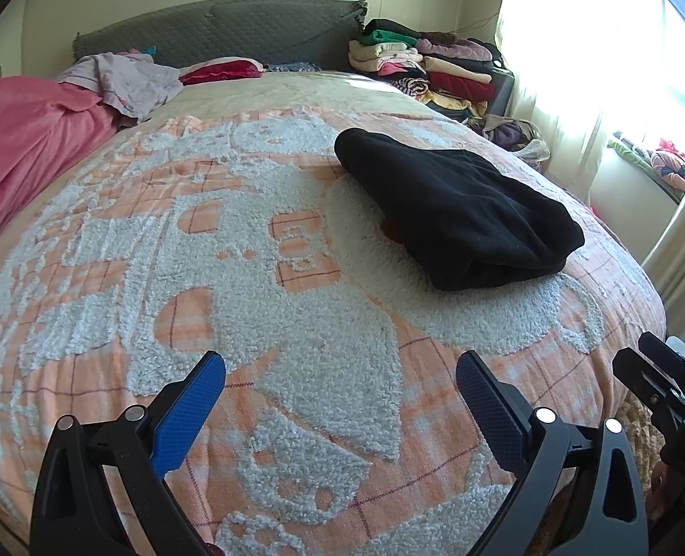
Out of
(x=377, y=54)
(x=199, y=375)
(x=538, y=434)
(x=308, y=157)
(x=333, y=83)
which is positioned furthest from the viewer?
(x=377, y=54)

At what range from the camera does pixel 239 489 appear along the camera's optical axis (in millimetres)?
105

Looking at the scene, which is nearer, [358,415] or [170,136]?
[358,415]

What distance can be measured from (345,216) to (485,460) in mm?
235

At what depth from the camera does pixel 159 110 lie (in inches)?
25.91

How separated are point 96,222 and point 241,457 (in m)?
0.291

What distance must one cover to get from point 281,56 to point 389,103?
1.267m

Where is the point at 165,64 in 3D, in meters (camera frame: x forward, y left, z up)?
(1.213, 1.164, 1.418)

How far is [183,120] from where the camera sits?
457 mm

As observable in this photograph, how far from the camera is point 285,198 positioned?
0.285 m

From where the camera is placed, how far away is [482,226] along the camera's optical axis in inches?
7.46

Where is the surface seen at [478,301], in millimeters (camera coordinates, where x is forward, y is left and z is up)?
(208, -107, -19)

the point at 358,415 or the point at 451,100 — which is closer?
the point at 358,415

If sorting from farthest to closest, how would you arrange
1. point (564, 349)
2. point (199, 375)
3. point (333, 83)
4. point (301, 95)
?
point (333, 83) > point (301, 95) > point (564, 349) > point (199, 375)

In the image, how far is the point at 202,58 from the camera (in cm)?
129.4

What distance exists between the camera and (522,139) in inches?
49.08

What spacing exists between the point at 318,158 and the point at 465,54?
182.5cm

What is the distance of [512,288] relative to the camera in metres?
0.226

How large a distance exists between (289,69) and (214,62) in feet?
1.553

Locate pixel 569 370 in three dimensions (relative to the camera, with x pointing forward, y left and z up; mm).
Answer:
(175, -191, -78)

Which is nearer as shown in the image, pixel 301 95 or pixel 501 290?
pixel 501 290

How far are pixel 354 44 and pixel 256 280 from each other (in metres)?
2.091

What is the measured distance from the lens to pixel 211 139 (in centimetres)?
41.1
